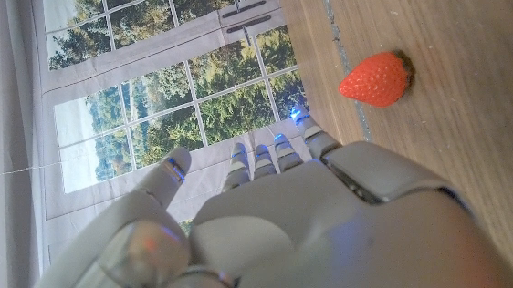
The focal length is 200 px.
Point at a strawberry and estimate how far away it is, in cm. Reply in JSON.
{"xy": [375, 78], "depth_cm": 15.7}
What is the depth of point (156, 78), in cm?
56.1
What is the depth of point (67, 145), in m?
0.55
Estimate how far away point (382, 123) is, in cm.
21.2
